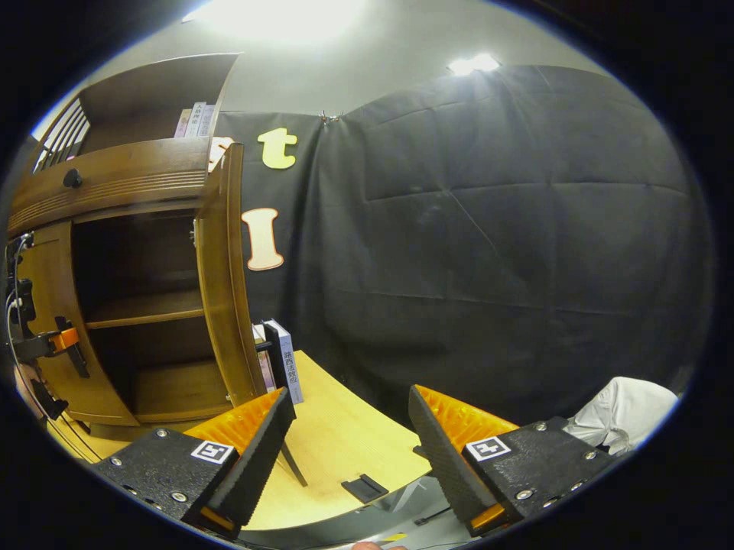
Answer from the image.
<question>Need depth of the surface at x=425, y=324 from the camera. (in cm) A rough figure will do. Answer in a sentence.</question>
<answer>The z-distance from the camera to the surface at x=425, y=324 is 68 cm.</answer>
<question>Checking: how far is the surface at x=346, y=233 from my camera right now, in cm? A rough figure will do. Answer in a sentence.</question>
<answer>From the lens, the surface at x=346, y=233 is about 93 cm away.</answer>
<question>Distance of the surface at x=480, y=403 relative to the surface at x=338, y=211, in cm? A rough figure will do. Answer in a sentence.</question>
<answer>The actual distance between the surface at x=338, y=211 and the surface at x=480, y=403 is close to 91 cm.</answer>
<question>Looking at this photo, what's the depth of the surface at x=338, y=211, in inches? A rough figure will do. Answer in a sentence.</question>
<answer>The surface at x=338, y=211 lies at roughly 37 in from the camera.</answer>
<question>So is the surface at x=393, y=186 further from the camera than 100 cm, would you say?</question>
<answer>No</answer>
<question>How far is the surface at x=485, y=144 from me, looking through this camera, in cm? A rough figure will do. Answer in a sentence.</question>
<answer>The surface at x=485, y=144 appears at a camera distance of 51 cm.</answer>
